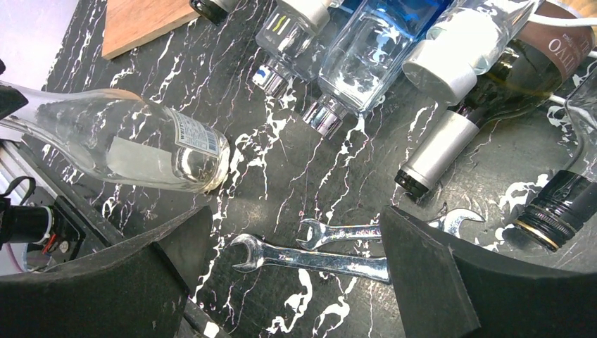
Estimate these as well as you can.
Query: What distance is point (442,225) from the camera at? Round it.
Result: Approximately 0.27 meters.
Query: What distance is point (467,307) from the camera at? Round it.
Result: Approximately 0.07 meters.
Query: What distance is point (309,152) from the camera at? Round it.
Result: Approximately 0.34 meters.
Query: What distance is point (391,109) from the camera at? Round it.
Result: Approximately 0.31 meters.
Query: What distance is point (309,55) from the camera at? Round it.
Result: Approximately 0.29 meters.
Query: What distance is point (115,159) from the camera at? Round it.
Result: Approximately 0.27 meters.
